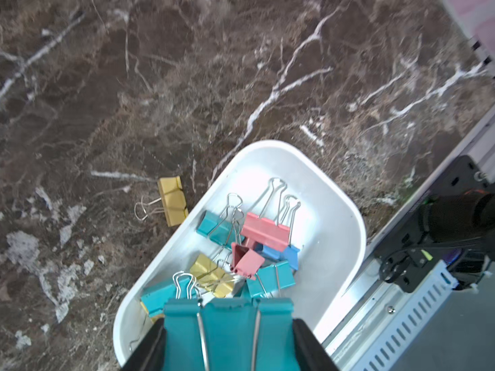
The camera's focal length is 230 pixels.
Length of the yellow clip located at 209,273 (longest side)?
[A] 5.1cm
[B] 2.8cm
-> [A]
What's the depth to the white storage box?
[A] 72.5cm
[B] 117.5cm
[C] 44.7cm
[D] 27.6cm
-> [D]
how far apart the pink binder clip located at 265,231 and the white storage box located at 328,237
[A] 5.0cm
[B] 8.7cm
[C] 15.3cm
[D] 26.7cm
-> [B]
